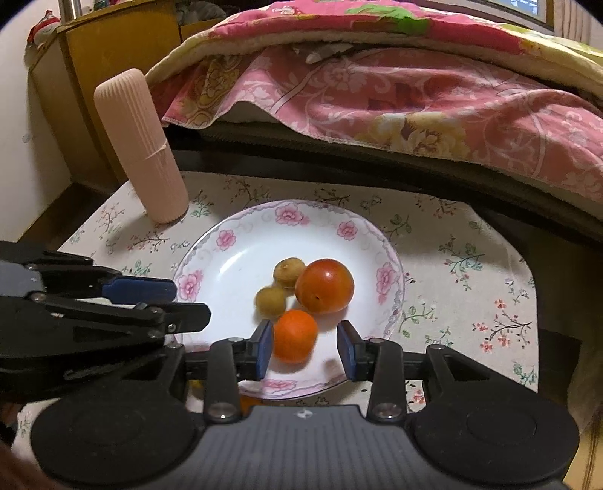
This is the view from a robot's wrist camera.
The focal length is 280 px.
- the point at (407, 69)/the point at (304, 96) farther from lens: the point at (304, 96)
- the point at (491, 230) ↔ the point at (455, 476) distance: 10 inches
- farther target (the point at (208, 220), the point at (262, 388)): the point at (208, 220)
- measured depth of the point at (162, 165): 10 inches
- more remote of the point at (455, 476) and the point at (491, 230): the point at (491, 230)
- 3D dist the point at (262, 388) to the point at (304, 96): 10 inches
